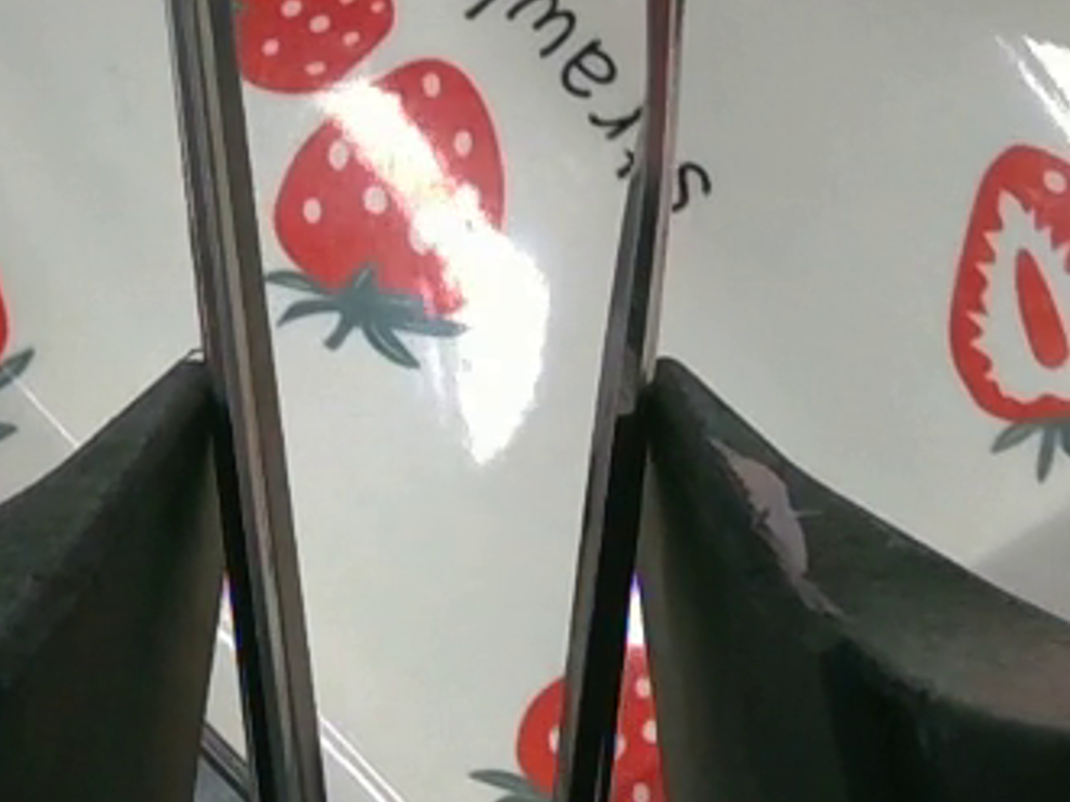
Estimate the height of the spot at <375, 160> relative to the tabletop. 0.000 meters
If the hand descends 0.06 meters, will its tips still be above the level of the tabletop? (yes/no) yes
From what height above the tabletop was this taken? 0.275 meters
